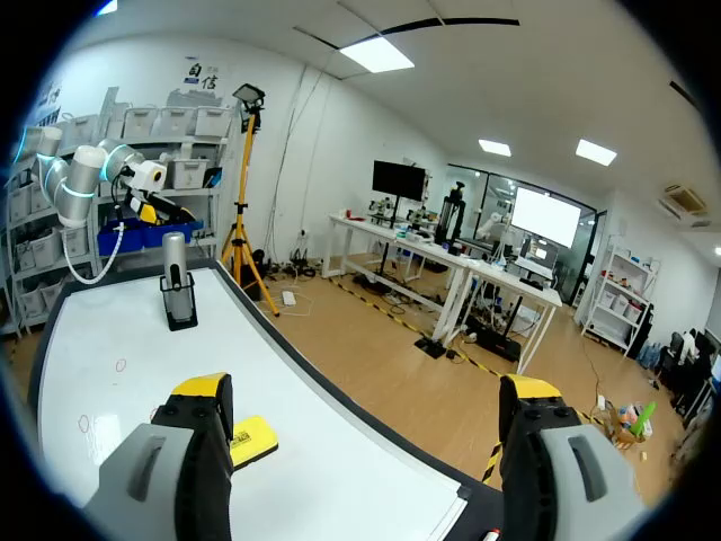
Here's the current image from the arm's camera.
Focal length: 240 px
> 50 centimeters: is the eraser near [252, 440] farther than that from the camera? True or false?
false
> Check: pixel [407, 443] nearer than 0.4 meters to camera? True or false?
true
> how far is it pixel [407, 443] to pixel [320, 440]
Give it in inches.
Approximately 5.0 inches.
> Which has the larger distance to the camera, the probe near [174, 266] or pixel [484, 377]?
Pixel [484, 377] is more distant.
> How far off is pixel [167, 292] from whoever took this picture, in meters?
I'd say 0.348 meters.
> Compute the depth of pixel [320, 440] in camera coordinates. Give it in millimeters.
264 millimeters or so.
